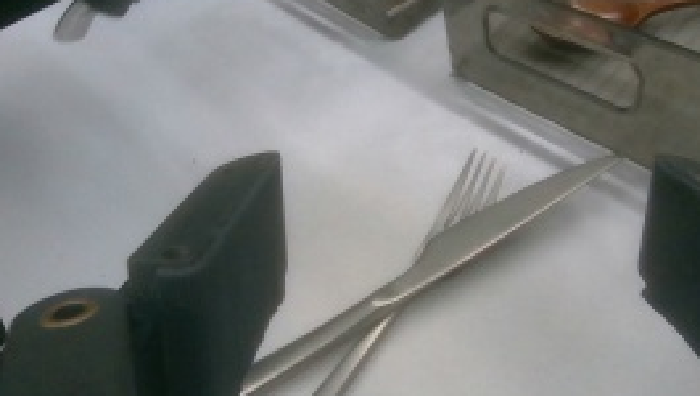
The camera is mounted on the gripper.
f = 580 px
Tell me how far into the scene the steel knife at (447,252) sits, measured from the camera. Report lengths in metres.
I'd say 0.245 metres.
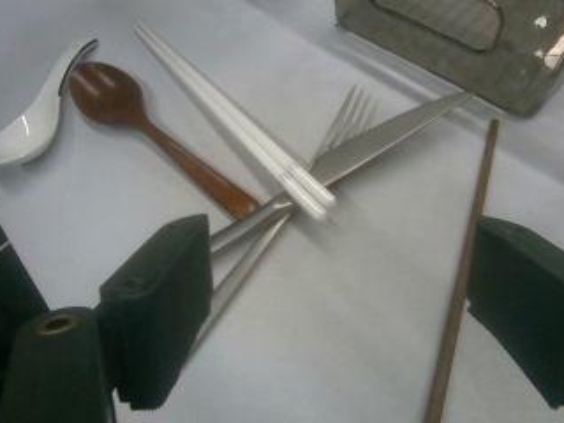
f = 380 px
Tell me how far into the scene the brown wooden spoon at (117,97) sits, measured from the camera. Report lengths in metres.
I'd say 0.261 metres.
